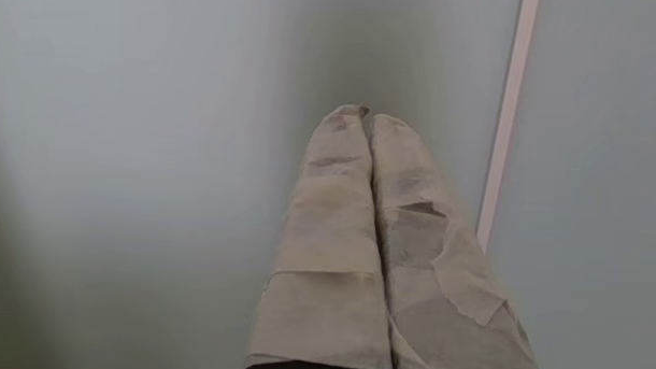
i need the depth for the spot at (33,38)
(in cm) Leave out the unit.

51.5

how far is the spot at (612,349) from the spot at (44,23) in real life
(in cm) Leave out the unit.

60.5

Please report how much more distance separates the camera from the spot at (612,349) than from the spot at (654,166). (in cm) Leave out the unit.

12.8

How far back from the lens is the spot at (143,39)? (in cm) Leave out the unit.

51.5

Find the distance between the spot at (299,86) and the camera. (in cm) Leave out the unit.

53.7

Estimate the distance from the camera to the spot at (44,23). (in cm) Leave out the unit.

50.8

